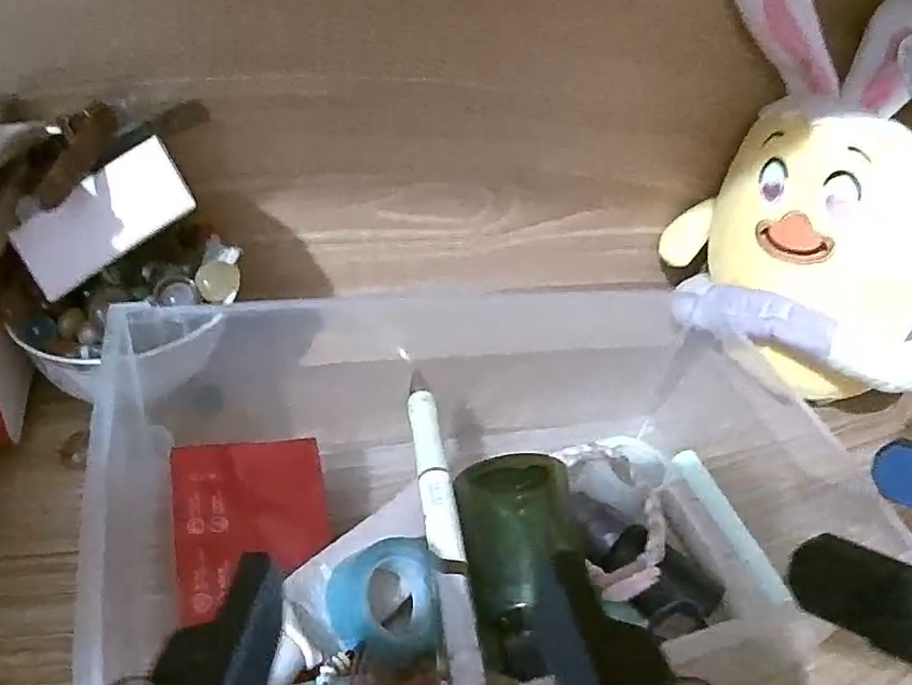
**Rotate the picture 270 degrees clockwise. Does the plush end up below or above the tape roll?**
above

**Which way, left or right in the camera's view, would the plush move if kicked on the side turned away from the tape roll?**
left

**If the camera may only move in a straight line, which of the tape roll or the plush is the shorter trip to bump?**
the tape roll

**If a fog effect that thickens with distance were added to this image, which of the tape roll or the plush would stay more clearly visible?**
the tape roll

